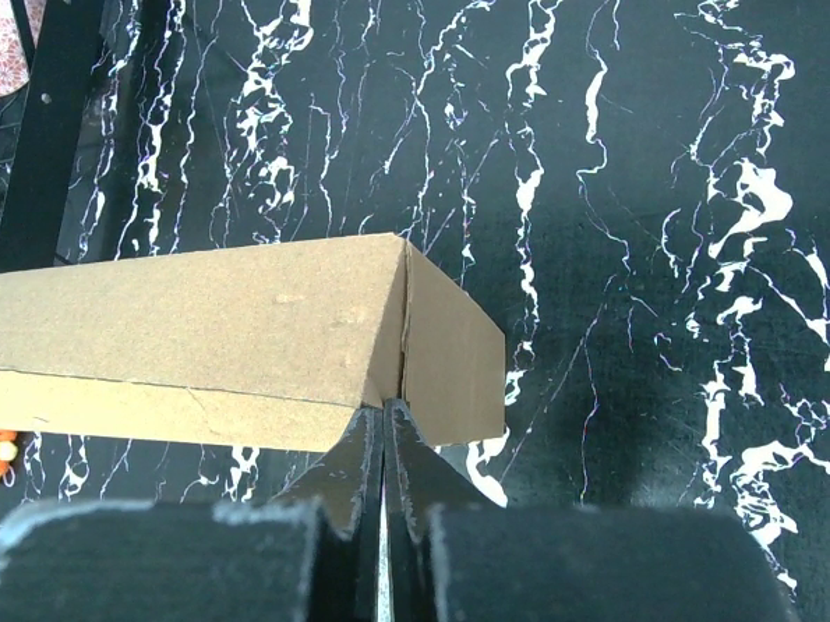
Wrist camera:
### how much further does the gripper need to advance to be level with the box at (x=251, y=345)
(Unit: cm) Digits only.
1.4

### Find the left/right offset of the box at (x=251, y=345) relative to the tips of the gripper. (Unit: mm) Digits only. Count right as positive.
-36

